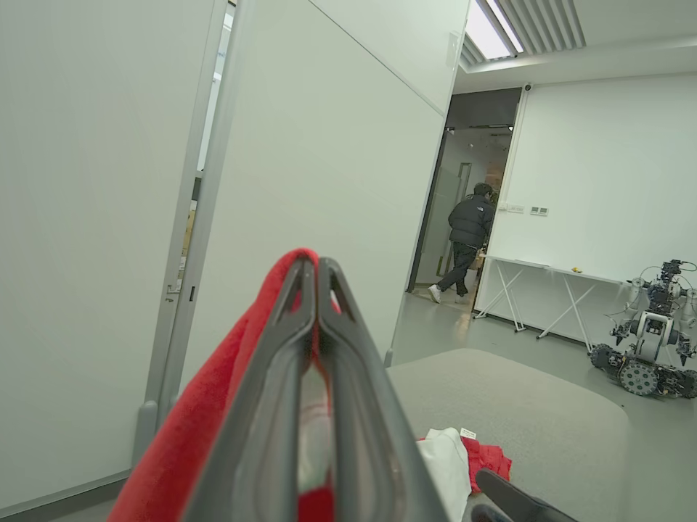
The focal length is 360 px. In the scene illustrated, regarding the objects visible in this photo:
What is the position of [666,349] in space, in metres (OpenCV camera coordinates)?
(2.313, 0.648, 2.792)

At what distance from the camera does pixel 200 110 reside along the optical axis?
0.696 m

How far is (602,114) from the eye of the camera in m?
3.707

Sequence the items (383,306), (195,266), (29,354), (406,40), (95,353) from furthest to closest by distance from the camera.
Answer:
(383,306), (406,40), (195,266), (95,353), (29,354)

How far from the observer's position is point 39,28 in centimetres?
46.0

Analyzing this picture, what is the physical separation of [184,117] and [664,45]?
13.404 ft

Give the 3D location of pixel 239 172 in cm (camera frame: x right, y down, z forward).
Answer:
(-25.1, -20.8, 80.0)

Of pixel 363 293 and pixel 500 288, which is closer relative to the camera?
pixel 363 293

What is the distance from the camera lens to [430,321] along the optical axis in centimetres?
368.9

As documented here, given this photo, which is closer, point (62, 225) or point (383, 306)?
point (62, 225)

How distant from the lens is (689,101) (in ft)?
10.767

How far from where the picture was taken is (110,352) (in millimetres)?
656

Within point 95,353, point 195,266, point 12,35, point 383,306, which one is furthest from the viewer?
point 383,306

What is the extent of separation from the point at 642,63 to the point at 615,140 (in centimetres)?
68.9

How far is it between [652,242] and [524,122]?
1755 millimetres

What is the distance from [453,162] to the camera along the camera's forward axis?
16.636 ft

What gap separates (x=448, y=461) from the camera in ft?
1.599

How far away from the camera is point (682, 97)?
10.879 ft

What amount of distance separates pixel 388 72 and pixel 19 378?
4.089ft

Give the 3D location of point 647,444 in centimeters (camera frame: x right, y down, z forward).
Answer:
(148.4, 91.3, 189.5)

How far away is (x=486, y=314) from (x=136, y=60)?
434.7 cm

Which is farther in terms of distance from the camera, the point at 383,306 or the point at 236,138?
the point at 383,306

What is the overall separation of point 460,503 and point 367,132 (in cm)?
98.2
